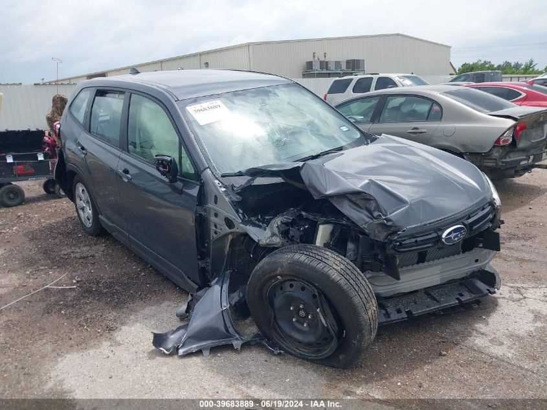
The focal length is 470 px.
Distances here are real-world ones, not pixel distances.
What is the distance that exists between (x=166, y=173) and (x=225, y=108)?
784mm

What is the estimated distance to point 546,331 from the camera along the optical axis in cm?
345

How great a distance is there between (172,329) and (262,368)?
3.09 feet

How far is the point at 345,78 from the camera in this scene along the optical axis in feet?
47.6

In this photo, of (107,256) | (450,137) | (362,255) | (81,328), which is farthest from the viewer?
(450,137)

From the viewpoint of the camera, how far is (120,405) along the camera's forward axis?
2.87 metres

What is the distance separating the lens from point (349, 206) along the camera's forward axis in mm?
3068

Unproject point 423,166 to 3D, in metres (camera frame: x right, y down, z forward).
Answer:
(1.16, -0.30, 3.64)

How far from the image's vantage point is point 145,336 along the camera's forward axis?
3650 millimetres

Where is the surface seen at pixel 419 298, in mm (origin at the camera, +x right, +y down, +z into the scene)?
(1048, 675, 3365)

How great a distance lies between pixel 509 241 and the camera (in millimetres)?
5258

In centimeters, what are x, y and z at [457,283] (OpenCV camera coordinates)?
(142, 60, 359)

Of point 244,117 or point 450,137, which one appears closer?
point 244,117

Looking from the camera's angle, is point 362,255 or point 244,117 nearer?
point 362,255

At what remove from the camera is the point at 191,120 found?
3.79 m

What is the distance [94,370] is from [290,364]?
1356mm

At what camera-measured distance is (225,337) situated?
334 centimetres

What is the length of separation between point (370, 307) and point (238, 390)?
98 centimetres

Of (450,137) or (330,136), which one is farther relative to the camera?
(450,137)

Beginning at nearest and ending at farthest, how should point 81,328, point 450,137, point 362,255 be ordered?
point 362,255, point 81,328, point 450,137

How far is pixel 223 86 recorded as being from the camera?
425 centimetres

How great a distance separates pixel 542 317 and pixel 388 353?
53.9 inches

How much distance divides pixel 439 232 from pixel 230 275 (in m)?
1.54
